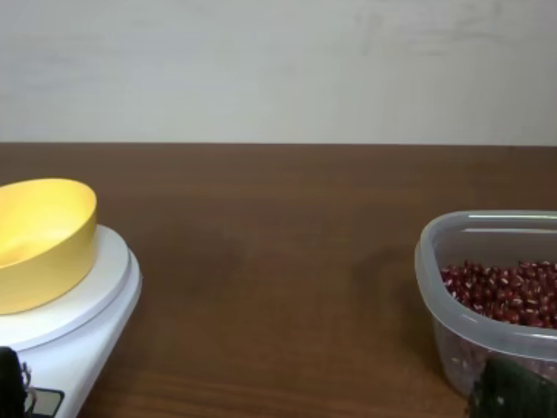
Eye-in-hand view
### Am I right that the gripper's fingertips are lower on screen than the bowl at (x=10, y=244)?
Yes.

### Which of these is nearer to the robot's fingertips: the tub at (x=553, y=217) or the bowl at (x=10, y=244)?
The tub is closer.

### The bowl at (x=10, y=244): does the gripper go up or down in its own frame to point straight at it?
In the end effector's frame, pointing straight at the bowl at (x=10, y=244) requires the gripper to move down.

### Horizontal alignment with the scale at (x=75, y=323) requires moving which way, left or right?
I'd say left.

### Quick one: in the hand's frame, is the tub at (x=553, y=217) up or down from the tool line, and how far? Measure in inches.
The gripper's vertical error to the tub at (x=553, y=217), expressed in its own frame, is 2.6 inches down.

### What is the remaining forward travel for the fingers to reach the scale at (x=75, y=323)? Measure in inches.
Looks like 6.9 inches.

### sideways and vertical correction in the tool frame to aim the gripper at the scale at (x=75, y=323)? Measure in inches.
The gripper should go 4.6 inches left and 5.1 inches down.

